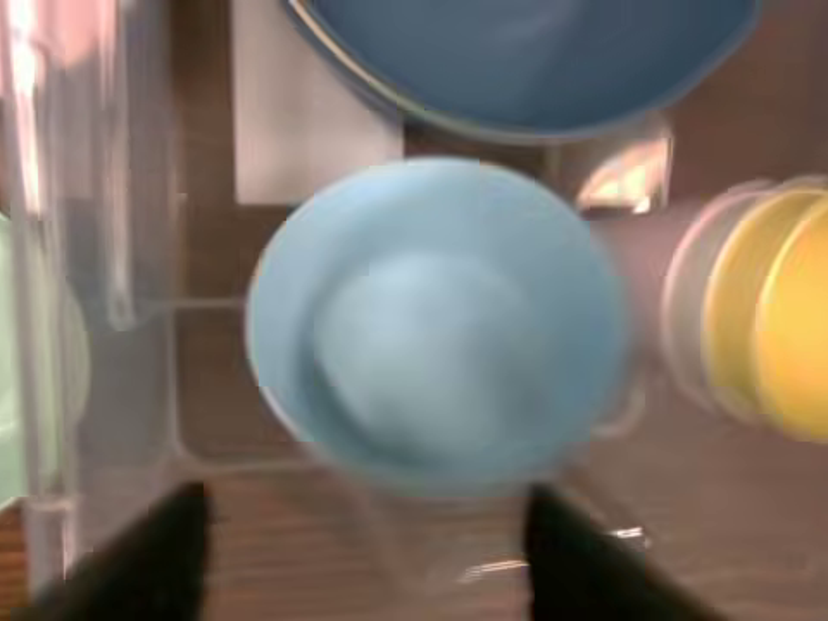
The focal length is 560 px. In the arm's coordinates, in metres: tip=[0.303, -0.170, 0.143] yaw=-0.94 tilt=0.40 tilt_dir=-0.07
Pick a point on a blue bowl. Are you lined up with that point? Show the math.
Blue bowl: at (509, 69)
Spot straight below the gripper: (273, 337)
Offset right in the picture ≈ 0.090 m
Offset up in the picture ≈ 0.109 m
Picture right, in the arm's axes = (cos(yaw), sin(yaw)) = (cos(-0.94), sin(-0.94)) = (0.590, -0.808)
Picture up, in the arm's axes = (-sin(yaw), cos(yaw)) = (0.808, 0.590)
Move = offset right × picture right + offset up × picture up = 0.090 × (0.590, -0.808) + 0.109 × (0.808, 0.590) = (0.141, -0.008) m
Goal = tip + move = (0.303, -0.170) + (0.141, -0.008) = (0.444, -0.178) m
Distance to move = √(0.141² + (-0.008)²) = 0.141 m
Lined up (within 0.02 m)? 0.141 ≥ 0.02, so no
